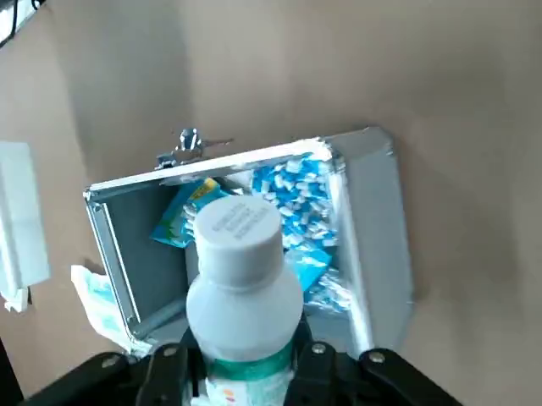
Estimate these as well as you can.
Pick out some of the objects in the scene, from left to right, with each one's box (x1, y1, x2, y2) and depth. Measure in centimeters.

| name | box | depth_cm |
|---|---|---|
| white tissue pack | [71, 265, 152, 357] | 57.3 |
| blue snack packet | [151, 178, 229, 248] | 34.5 |
| blue snack packet | [285, 249, 331, 293] | 29.1 |

